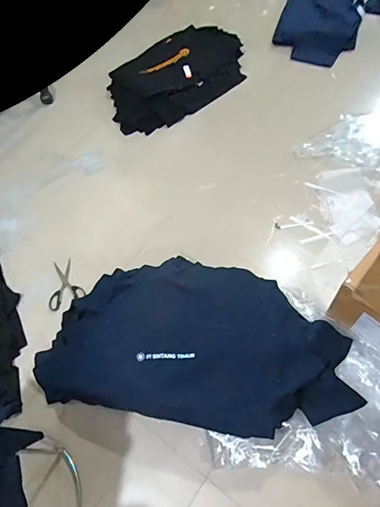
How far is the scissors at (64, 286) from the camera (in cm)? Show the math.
Edge pixels: (54, 262), (54, 312)
Physical span parallel to the image plane ~ 16.9 cm
Span in pixels = 312 - 262 = 50 px
Focal length ~ 380 px
Depth = focal length * physical span / span in pixels = 380 * 16.9 / 50 = 128.4 cm
